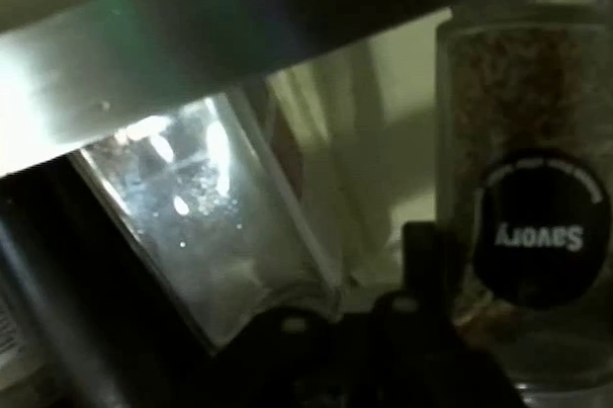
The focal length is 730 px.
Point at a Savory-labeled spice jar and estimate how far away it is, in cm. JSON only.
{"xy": [534, 92], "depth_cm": 13.5}
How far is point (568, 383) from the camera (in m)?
0.144
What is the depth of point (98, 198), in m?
0.172
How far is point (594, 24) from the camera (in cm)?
13.4
